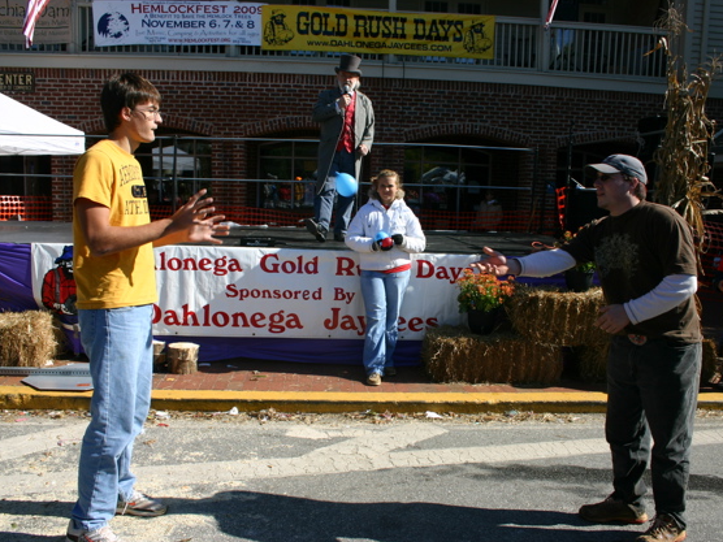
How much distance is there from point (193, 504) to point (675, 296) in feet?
8.85

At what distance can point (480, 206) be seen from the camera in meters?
14.8

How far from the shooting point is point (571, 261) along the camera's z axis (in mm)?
3732

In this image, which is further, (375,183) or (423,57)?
(423,57)

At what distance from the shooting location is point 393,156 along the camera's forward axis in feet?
47.2

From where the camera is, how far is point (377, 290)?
6.20m

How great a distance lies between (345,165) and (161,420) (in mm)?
3405

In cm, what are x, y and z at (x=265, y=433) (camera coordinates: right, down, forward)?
(-70, 120, 508)

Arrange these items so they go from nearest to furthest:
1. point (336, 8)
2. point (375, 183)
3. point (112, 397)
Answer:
point (112, 397) → point (375, 183) → point (336, 8)

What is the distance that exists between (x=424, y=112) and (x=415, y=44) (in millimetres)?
1360

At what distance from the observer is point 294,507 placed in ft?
12.3

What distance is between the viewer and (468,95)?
47.1ft

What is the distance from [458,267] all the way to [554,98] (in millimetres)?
9191

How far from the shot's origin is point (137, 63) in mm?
13955

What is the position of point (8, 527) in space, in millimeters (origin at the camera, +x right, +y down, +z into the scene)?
(-1745, 1267, 3441)

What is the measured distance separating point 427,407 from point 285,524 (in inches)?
91.8

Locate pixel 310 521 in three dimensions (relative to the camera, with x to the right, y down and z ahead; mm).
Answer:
(-266, 1304, 3579)

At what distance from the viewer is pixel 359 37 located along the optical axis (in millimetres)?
13772

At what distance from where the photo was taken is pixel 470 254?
22.5ft

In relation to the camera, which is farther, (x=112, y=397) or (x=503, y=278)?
(x=503, y=278)

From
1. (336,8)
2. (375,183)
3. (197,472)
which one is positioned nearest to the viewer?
(197,472)

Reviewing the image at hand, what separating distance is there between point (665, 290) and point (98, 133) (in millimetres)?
13336

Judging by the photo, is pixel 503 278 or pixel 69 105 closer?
pixel 503 278
